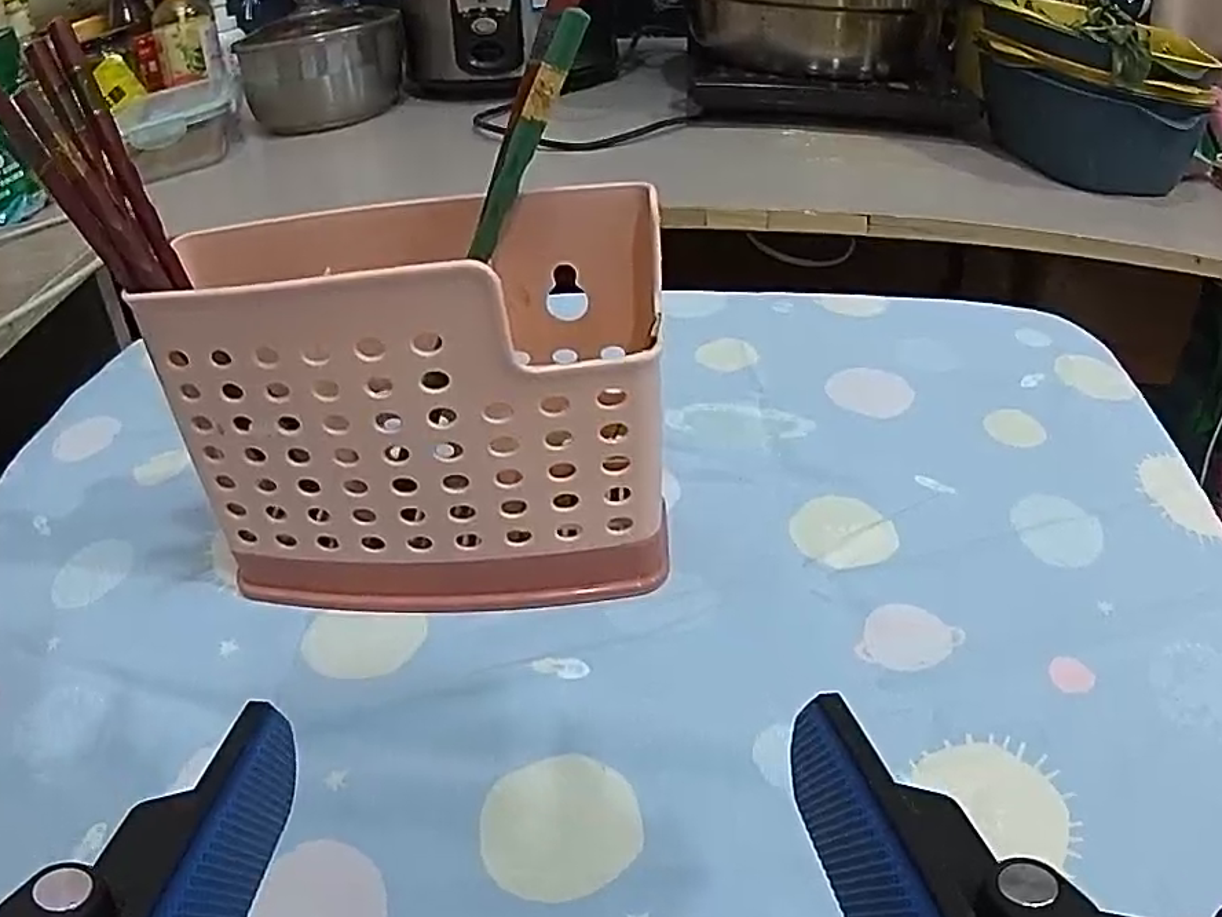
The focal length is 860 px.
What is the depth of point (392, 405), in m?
0.282
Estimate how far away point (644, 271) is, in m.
0.301
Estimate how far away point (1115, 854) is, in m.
0.216
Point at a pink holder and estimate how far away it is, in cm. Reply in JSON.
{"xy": [416, 430], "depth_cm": 28.8}
